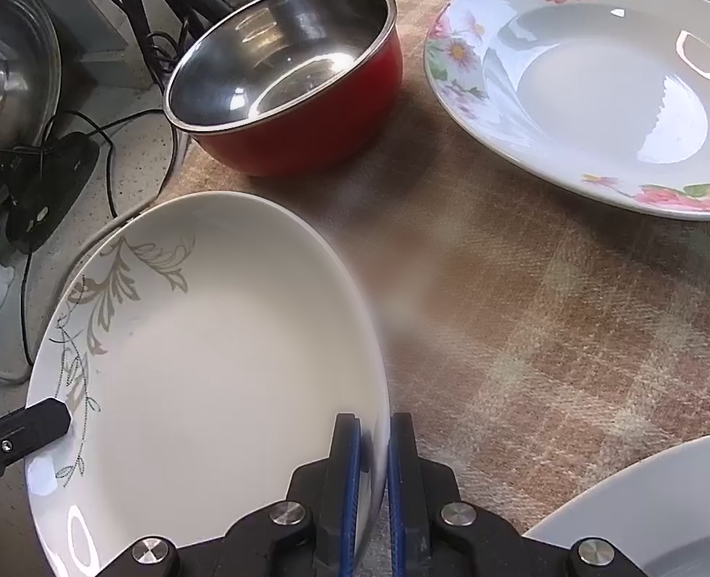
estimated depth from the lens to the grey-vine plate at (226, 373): 16.4 centimeters
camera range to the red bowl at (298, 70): 21.3 centimeters
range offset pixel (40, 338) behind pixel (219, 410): 12.2 centimeters
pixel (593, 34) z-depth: 18.4 centimeters
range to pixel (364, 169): 19.7 centimeters
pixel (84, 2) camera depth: 30.4 centimeters
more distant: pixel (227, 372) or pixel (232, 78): pixel (232, 78)
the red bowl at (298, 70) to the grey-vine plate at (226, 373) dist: 15.6 centimeters
